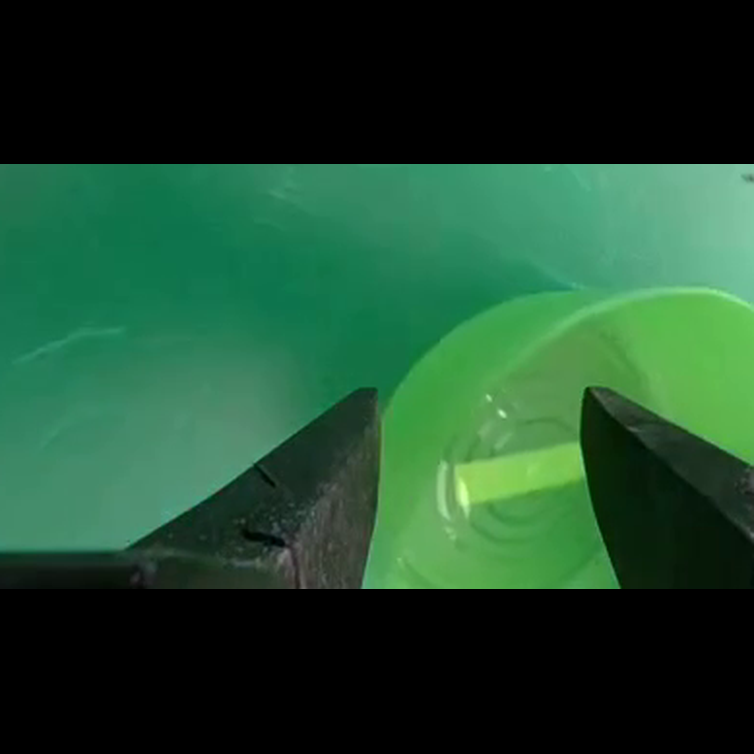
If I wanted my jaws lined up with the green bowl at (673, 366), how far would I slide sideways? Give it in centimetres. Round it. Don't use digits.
five centimetres right
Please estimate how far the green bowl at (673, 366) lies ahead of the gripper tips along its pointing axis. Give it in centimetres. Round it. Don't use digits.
six centimetres
